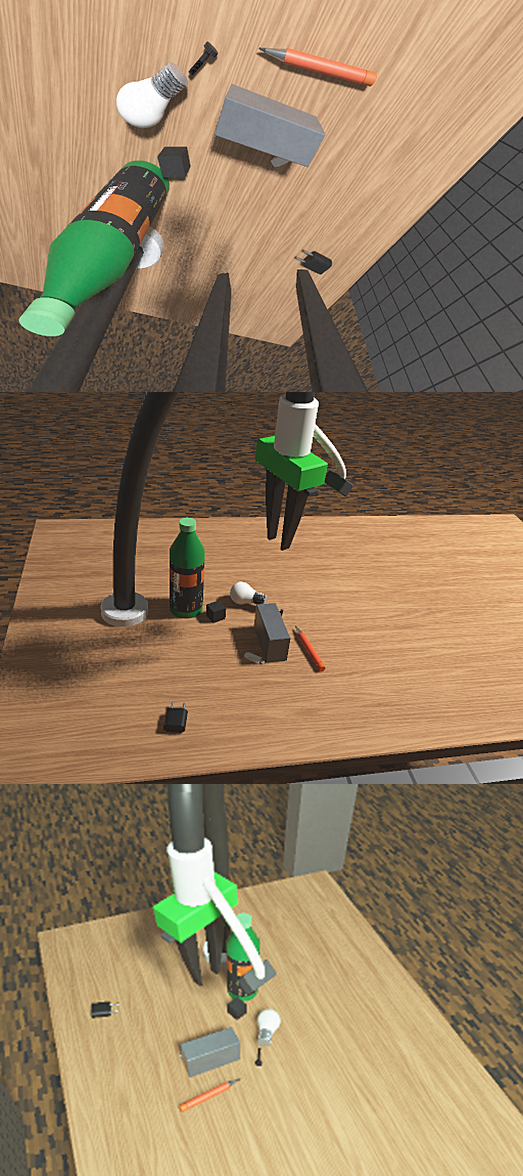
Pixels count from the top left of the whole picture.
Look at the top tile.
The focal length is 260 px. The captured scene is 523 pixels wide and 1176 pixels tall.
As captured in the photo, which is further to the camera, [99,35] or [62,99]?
[62,99]

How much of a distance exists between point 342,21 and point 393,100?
101 millimetres

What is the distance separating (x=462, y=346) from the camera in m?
0.495

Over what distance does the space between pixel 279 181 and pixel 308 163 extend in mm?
85

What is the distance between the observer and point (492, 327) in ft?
1.507

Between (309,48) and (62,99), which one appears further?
(62,99)

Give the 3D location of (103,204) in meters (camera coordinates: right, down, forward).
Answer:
(-0.156, 0.008, 0.255)

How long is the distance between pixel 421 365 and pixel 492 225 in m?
0.328

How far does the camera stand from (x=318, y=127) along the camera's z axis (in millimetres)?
265

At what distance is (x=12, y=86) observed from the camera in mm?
283

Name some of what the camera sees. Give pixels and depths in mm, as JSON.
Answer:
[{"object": "marker", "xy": [323, 65], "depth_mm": 257}, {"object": "cube", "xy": [174, 161], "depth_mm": 303}, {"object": "bulb", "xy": [150, 96], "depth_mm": 252}, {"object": "block", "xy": [269, 126], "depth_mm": 248}, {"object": "bottle", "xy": [96, 246], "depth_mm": 221}, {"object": "charger", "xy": [316, 262], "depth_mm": 416}]

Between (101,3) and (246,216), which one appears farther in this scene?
(246,216)

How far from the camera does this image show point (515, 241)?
0.470 meters

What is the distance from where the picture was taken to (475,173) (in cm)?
58.3

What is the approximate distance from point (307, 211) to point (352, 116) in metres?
0.143

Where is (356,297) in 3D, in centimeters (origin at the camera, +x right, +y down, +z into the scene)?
(29.8, 31.6, 81.2)

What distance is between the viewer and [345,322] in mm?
1893

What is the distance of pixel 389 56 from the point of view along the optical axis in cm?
26.4
